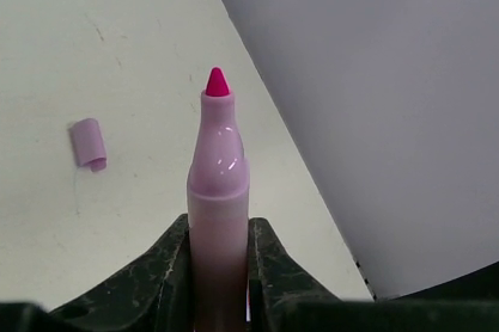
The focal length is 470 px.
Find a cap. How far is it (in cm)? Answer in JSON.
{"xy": [87, 143], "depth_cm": 40.3}
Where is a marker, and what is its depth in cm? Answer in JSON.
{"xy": [218, 207], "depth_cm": 10.8}
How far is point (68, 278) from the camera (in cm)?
35.9
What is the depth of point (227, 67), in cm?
65.3
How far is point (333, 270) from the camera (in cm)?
65.4
